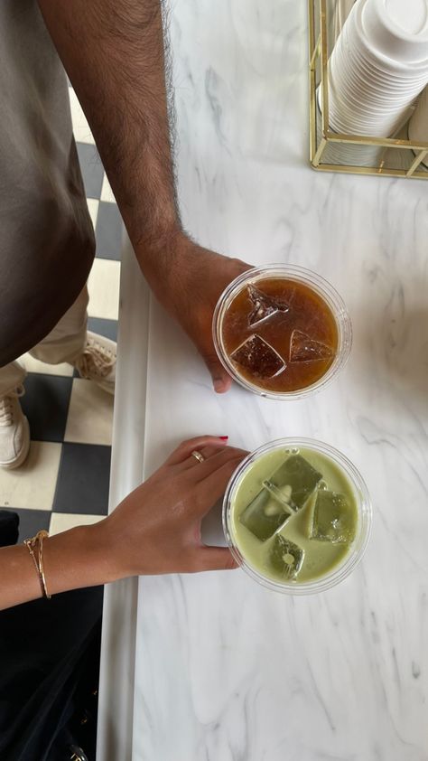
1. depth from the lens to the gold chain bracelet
21.5in
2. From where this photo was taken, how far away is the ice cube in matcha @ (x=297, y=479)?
19.8in
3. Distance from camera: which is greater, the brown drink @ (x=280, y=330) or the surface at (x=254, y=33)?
the surface at (x=254, y=33)
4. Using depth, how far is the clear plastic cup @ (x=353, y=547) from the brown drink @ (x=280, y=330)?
6.1in
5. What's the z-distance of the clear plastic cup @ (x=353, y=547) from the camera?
19.7in
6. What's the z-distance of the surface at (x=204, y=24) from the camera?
25.7in
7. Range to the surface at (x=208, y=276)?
22.3in
